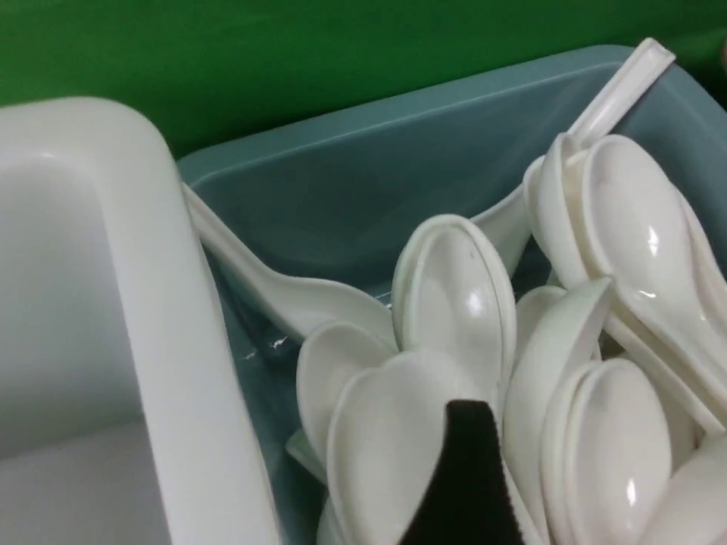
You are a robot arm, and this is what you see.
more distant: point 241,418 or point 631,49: Point 631,49.
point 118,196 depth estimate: 153 mm.
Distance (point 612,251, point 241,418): 145 mm.
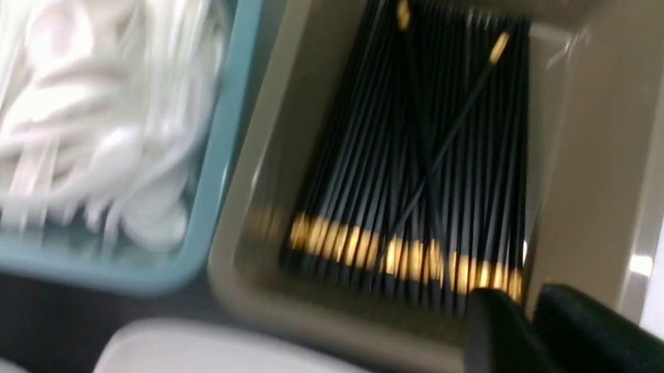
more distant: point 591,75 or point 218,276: Point 591,75.
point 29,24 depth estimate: 314 mm.
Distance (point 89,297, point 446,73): 296 mm.
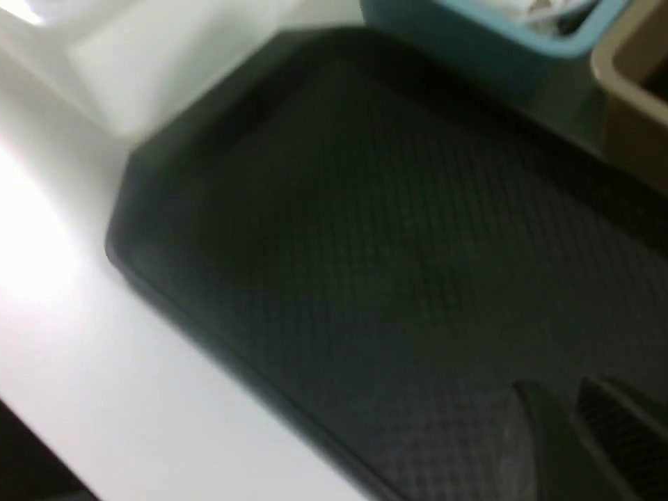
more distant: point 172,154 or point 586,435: Point 172,154.
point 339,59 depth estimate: 558 mm.
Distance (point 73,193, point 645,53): 452 mm.
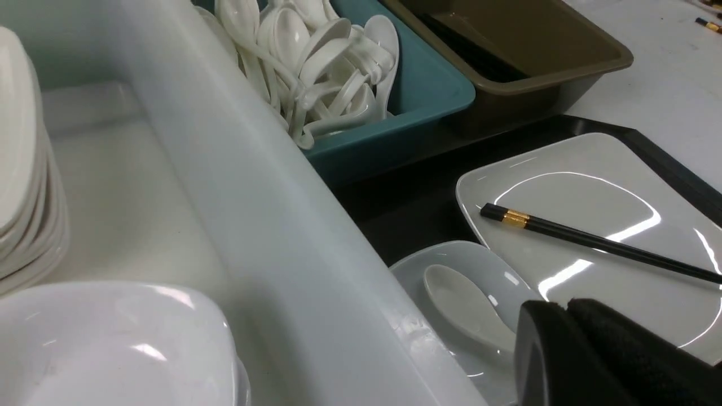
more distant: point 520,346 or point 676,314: Point 676,314.
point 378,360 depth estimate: 231 mm.
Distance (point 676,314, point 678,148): 273 mm.
